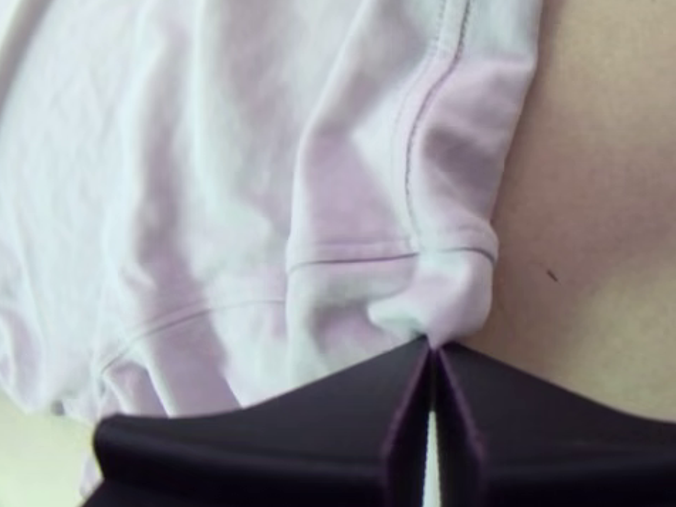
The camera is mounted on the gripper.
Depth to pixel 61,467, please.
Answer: 26.6 cm.
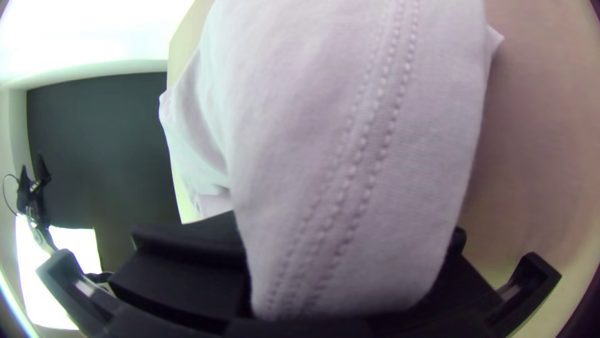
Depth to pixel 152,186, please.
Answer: 137.6 cm.
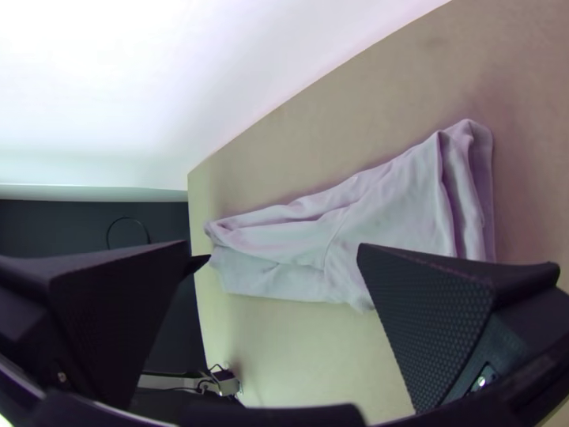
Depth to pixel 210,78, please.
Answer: 38.8 cm.
